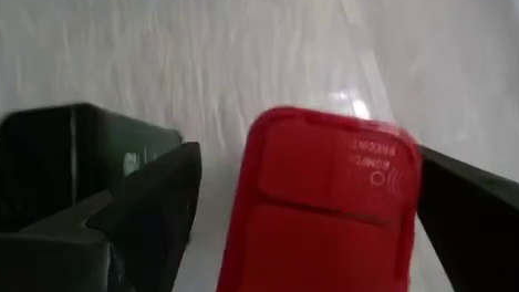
Query: For the dark grey tin at (x=68, y=162), what's the left/right correction for the gripper in inches?
Result: Left: 2.6 inches.
Query: the move, not forward, that aims the claw at the red spice tin at (x=322, y=195) in inches?
Result: Right: 0.1 inches, then down: 0.0 inches.
